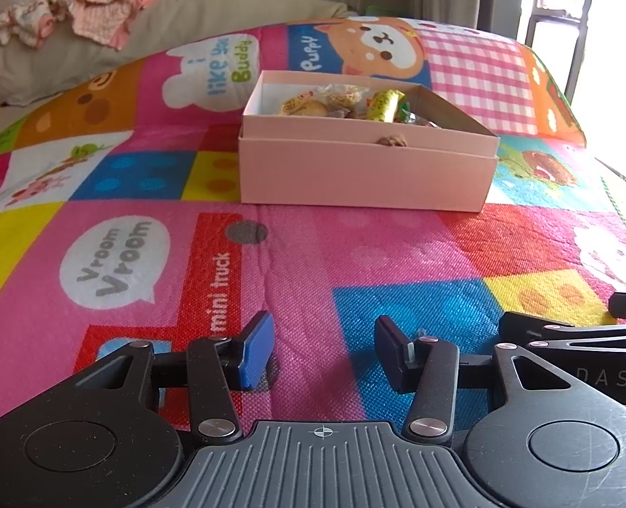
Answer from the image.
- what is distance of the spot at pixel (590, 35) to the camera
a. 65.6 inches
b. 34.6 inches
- a
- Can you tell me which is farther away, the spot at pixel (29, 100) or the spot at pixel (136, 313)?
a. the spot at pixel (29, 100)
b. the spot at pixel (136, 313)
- a
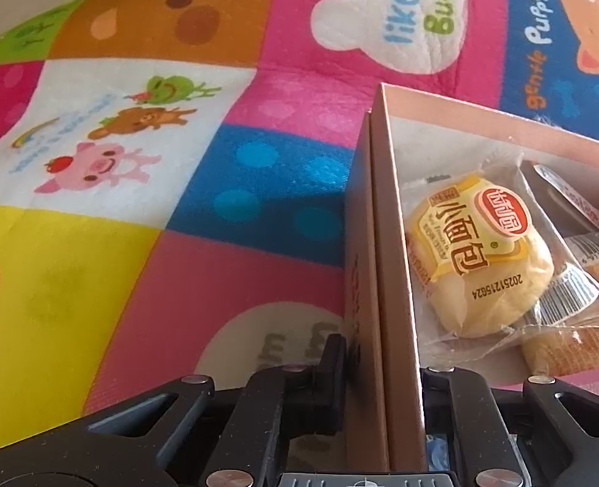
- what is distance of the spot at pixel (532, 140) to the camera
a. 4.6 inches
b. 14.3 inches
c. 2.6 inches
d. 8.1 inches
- d
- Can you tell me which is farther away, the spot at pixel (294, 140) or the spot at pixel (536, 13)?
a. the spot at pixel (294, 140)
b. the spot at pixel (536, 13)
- b
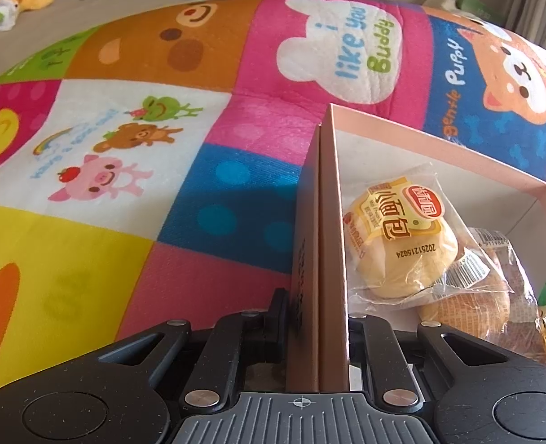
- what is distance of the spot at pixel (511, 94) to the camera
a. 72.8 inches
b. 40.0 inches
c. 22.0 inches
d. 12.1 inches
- d
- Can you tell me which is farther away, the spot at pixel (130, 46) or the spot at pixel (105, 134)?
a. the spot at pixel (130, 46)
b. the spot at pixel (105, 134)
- a
